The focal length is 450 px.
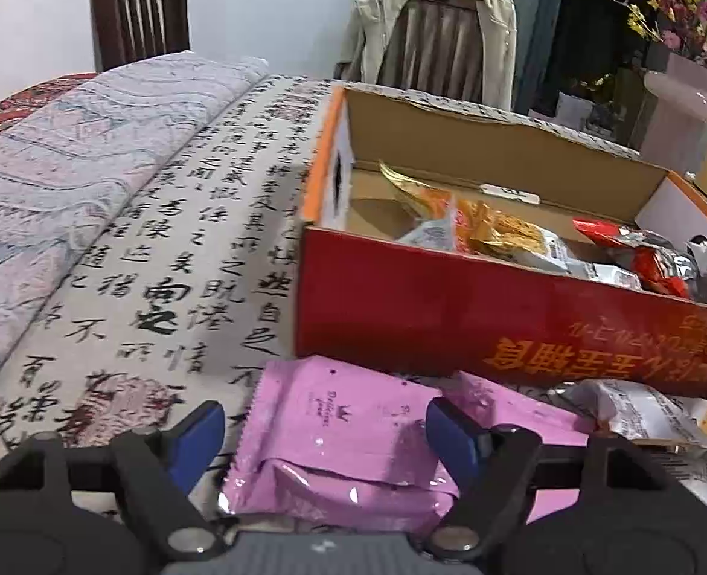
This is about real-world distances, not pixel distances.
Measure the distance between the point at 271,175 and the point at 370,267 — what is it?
0.214m

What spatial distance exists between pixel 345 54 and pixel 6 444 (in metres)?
1.429

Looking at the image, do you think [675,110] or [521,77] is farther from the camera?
[521,77]

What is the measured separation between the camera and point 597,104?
313.5 cm

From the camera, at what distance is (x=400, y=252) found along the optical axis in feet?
0.527

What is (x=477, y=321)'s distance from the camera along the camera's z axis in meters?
0.180

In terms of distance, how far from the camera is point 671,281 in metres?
0.233

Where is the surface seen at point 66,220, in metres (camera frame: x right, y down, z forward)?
(-0.176, -0.042, 0.236)

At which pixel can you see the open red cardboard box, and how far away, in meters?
(514, 314), 0.176 meters

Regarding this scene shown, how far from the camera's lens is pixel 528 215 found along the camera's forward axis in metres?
0.363

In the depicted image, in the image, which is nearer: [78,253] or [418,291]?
[418,291]

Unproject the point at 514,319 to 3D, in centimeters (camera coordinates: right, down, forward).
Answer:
(6.6, 1.3, 17.8)

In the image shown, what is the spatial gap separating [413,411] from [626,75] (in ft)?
12.954

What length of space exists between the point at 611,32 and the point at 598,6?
26.1 centimetres

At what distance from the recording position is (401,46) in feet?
4.100

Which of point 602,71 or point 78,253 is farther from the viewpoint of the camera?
point 602,71

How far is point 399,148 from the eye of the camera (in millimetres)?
364

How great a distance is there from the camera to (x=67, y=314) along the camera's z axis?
0.202 meters
